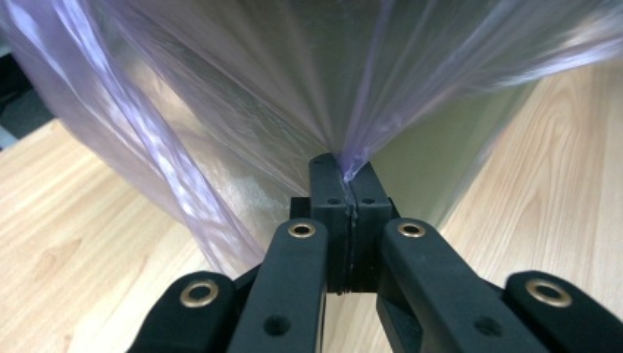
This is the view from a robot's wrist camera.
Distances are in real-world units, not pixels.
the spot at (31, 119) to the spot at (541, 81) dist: 1926 millimetres.
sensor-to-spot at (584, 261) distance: 211 millimetres.
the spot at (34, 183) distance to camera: 301 millimetres.
